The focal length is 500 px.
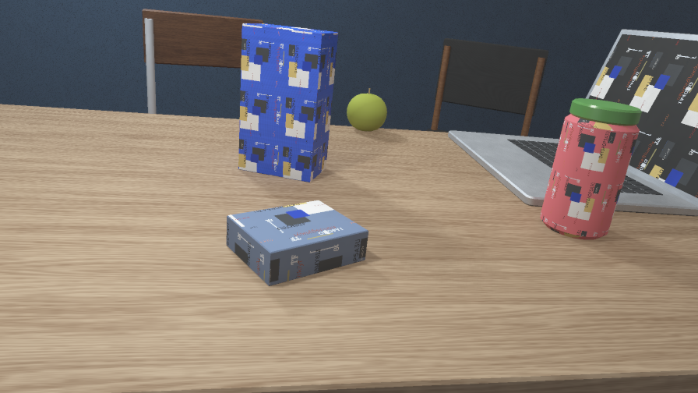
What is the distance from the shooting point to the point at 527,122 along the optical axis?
81.14 inches

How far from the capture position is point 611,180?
0.496 meters

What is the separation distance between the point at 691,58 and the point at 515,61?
1.363 metres

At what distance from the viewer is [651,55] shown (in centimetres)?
79.8

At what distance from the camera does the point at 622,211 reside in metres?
0.622

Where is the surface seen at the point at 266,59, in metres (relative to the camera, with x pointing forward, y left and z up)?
(0.570, 0.095, 0.156)

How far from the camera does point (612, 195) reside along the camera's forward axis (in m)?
0.504

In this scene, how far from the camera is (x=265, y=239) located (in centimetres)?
38.3

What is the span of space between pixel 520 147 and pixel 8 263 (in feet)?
2.400

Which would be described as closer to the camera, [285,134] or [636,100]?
[285,134]

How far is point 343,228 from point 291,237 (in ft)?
0.156

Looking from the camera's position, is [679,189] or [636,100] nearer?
[679,189]

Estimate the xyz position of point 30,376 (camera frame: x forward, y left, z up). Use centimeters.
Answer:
(26.6, 17.0, -9.6)

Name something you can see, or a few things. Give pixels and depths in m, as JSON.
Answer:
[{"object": "jar", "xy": [590, 168], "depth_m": 0.495}, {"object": "box", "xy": [295, 240], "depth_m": 0.387}, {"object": "laptop", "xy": [663, 125], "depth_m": 0.731}]

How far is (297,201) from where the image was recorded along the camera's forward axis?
0.543 meters

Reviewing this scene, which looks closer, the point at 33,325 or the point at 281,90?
the point at 33,325

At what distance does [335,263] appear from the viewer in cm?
40.9

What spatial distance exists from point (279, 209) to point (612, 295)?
29.2 centimetres
